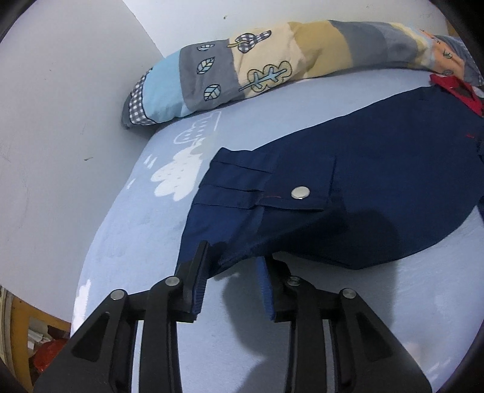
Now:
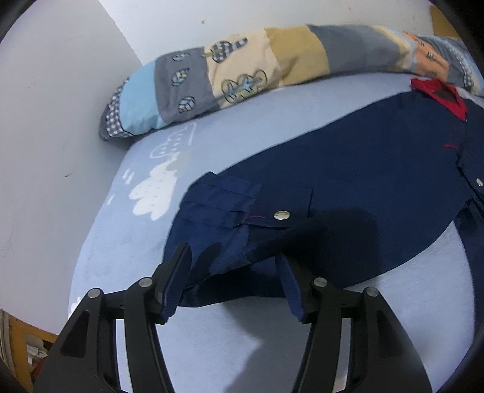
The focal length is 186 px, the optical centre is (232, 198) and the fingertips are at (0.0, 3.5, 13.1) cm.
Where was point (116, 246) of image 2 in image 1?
[133, 227]
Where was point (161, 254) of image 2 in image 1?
[181, 234]
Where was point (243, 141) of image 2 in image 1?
[270, 127]
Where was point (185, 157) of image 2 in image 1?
[210, 142]
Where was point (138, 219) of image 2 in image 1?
[160, 200]
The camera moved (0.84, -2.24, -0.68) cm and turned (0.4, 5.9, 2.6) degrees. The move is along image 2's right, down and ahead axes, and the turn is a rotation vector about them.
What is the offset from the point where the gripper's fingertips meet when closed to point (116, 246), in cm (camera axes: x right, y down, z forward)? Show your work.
Match in image 1: (133, 227)
Lens distortion: too large to triangulate
Estimated depth ~ 25.1 cm
Right of the camera ~ -18.8 cm
Down from the camera ~ 7.7 cm
Offset = (right, down, depth) - fingertips = (-18.8, 7.7, 25.1) - (0.0, 3.5, 13.1) = (-18.8, 4.2, 12.0) cm
Between the fingers? no
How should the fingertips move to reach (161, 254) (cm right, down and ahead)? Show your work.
Match in image 1: (181, 234)
Lens distortion: too large to triangulate
Estimated depth ~ 20.9 cm
Right of the camera ~ -8.7 cm
Down from the camera ~ 6.8 cm
Offset = (right, down, depth) - fingertips = (-8.7, 6.8, 20.9) - (0.0, 3.5, 13.1) = (-8.7, 3.3, 7.8) cm
Between the fingers? no
